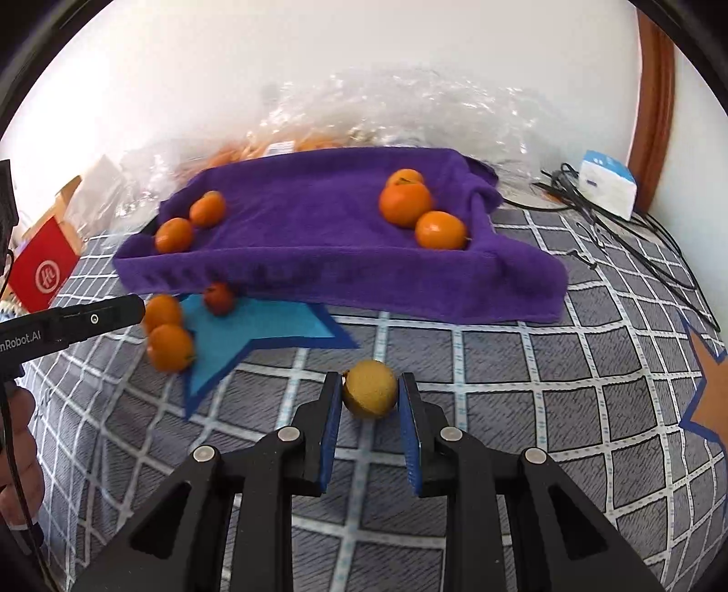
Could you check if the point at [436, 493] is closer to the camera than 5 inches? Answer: yep
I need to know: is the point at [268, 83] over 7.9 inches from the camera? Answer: yep
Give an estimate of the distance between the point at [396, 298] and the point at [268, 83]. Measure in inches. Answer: 18.6 inches
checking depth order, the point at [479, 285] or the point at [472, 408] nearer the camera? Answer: the point at [472, 408]
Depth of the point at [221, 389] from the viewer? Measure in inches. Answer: 5.5 inches
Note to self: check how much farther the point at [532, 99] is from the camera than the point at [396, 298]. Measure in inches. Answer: 3.9 inches
